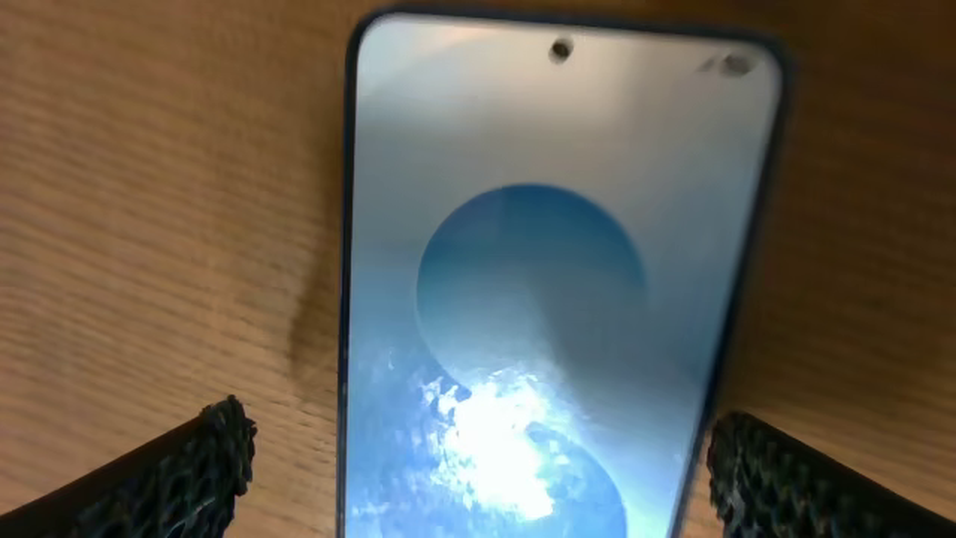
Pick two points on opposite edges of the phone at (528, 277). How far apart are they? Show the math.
Physical span ≈ 7.9 cm
Edge pixels: (342, 273), (736, 283)
Span in pixels = √((736 − 342)² + (283 − 273)²) = 394 px
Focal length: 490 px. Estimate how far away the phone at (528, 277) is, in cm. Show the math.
Depth = focal length × physical span / span in pixels = 490 × 7.9 / 394 = 9.8 cm
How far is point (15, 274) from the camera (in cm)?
11.3
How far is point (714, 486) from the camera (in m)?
0.086
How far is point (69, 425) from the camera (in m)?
0.123
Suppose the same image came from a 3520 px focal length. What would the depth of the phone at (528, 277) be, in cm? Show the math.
Depth = focal length × physical span / span in pixels = 3520 × 7.9 / 394 = 70.6 cm
